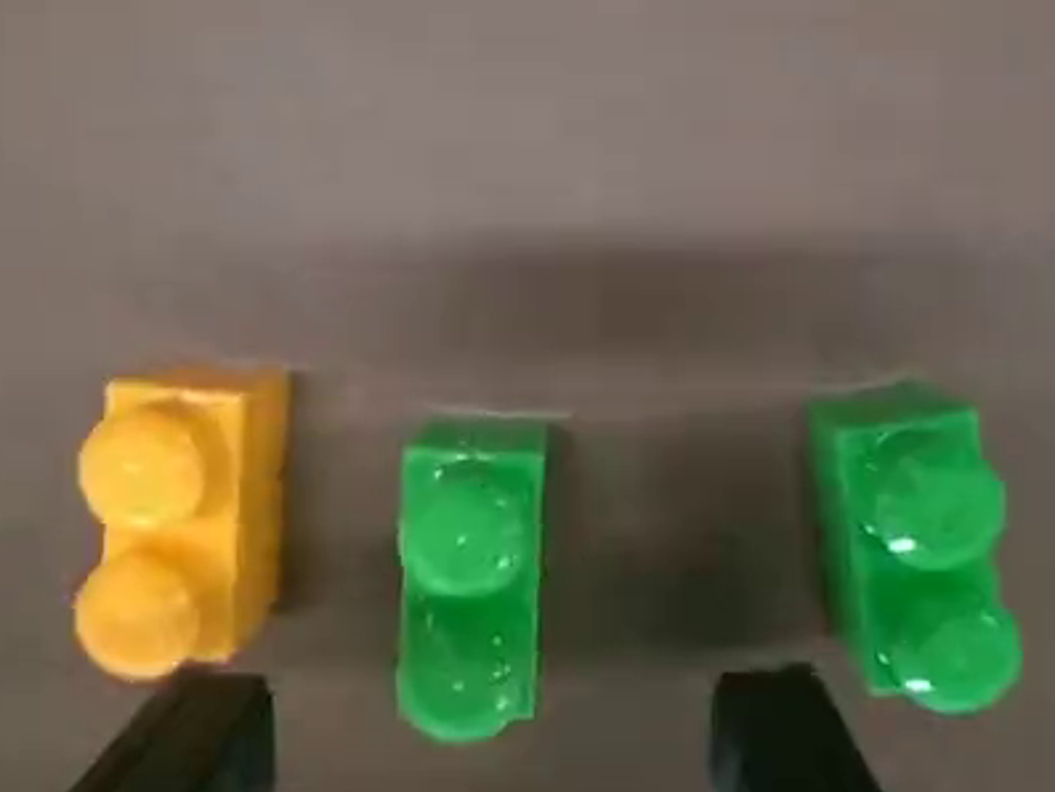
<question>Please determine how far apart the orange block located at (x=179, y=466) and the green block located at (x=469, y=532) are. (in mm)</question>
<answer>60 millimetres</answer>
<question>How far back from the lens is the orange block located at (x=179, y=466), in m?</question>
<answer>0.208 metres</answer>
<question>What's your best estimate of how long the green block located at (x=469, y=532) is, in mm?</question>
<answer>70 millimetres</answer>
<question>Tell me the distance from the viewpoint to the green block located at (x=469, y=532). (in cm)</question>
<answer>20.8 centimetres</answer>
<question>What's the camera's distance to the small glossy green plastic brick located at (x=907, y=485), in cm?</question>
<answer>20.9 centimetres</answer>
